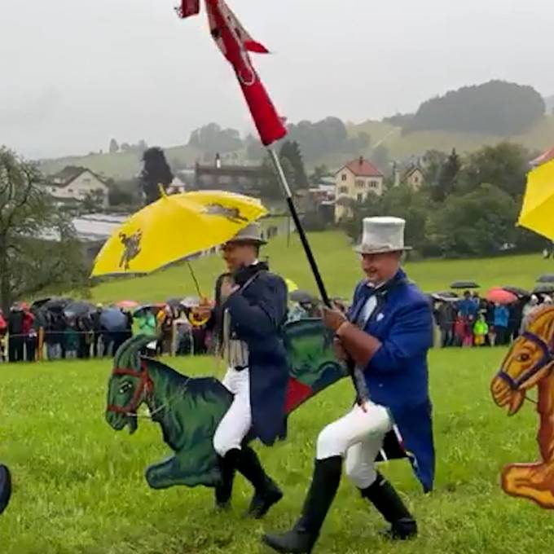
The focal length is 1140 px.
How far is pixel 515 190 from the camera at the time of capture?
6300 cm

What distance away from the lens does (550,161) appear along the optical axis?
239 inches

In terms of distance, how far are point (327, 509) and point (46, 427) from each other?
15.8ft

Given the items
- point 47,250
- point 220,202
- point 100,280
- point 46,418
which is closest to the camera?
point 220,202

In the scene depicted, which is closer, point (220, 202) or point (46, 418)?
point (220, 202)

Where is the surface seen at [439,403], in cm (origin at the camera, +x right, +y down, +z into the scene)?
(178, 139, 1251)

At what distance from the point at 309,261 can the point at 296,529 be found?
5.02 feet

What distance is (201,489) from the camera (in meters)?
8.24

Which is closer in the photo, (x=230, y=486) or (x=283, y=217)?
(x=230, y=486)

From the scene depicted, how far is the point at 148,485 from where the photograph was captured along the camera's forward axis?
7957 millimetres

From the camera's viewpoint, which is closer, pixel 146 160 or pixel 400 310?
pixel 400 310

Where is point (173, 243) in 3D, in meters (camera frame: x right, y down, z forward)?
(-0.64, -0.21, 7.06)

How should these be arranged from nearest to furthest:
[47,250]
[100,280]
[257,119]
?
[257,119]
[47,250]
[100,280]

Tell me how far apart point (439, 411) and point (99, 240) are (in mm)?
54386

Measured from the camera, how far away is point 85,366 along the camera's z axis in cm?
2016

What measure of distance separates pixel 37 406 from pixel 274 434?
5867 millimetres

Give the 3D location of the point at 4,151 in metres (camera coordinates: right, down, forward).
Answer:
(-11.71, -5.37, 48.97)

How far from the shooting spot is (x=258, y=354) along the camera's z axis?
23.6 feet

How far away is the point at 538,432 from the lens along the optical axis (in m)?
6.24

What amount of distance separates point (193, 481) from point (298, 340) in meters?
1.25

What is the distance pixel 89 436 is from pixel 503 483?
478 centimetres

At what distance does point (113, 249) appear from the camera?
751cm

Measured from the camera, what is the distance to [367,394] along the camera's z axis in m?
6.50
